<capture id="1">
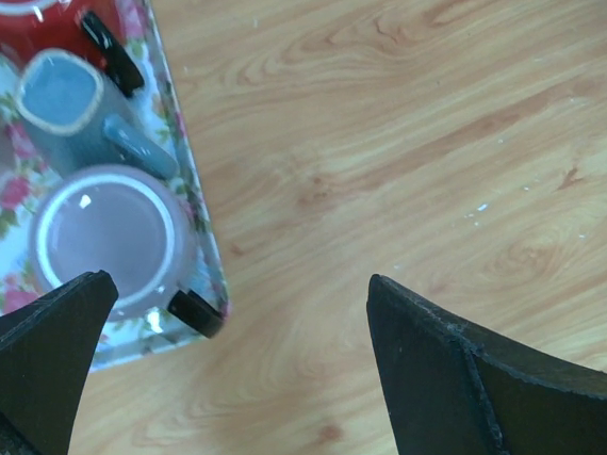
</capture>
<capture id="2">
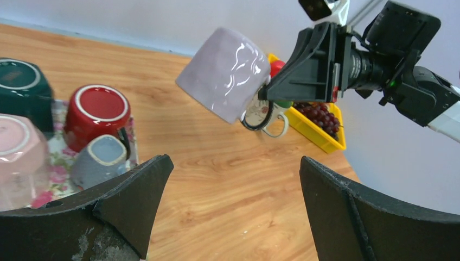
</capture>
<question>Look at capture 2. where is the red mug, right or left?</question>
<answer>Left.</answer>
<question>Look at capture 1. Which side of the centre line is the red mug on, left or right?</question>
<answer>Left.</answer>
